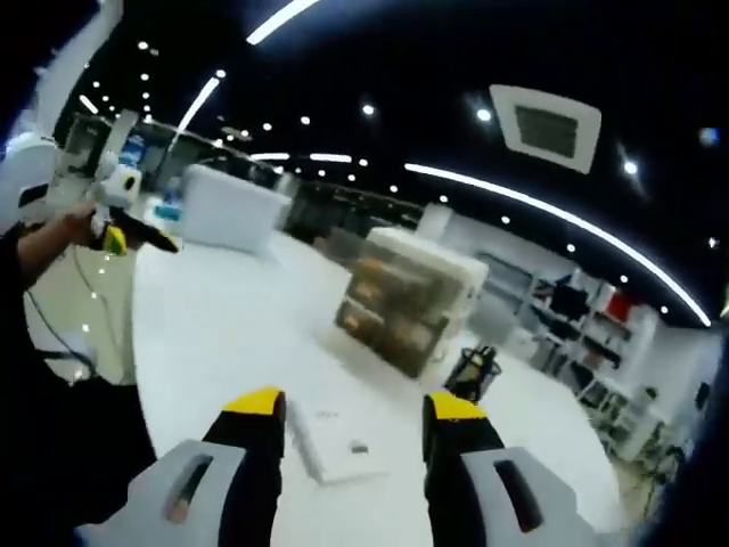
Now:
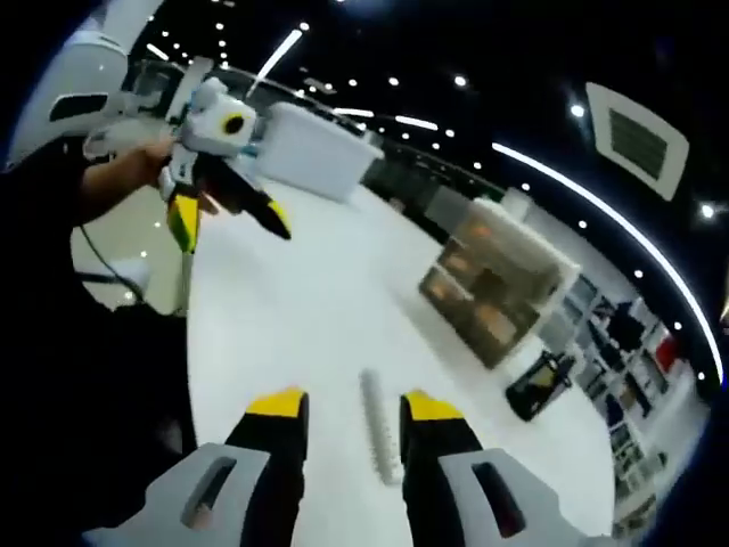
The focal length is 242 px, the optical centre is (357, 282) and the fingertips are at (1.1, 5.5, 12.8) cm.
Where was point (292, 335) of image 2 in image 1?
[222, 378]
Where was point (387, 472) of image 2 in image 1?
[318, 476]
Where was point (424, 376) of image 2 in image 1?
[349, 398]
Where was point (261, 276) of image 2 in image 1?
[191, 331]
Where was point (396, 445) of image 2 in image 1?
[322, 453]
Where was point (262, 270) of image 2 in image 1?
[191, 326]
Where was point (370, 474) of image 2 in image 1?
[306, 479]
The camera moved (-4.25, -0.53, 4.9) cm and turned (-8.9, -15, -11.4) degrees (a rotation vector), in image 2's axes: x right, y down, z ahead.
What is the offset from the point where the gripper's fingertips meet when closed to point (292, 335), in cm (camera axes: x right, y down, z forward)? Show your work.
Match in image 1: (222, 378)
Lens distortion: too large to triangulate
Depth ~ 22.8 cm
Right of the camera ~ -6.5 cm
Down from the camera ~ 5.3 cm
Offset = (right, down, depth) - fingertips = (-6.5, 5.3, 22.8) - (1.1, 5.5, 12.8) = (-7.6, -0.2, 10.0) cm
Between the fingers? no
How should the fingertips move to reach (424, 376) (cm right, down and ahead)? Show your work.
Match in image 1: (349, 398)
Lens distortion: too large to triangulate
Depth ~ 27.5 cm
Right of the camera ~ 8.2 cm
Down from the camera ~ 11.7 cm
Offset = (right, down, depth) - fingertips = (8.2, 11.7, 27.5) - (1.1, 5.5, 12.8) = (7.1, 6.2, 14.7) cm
Between the fingers? no
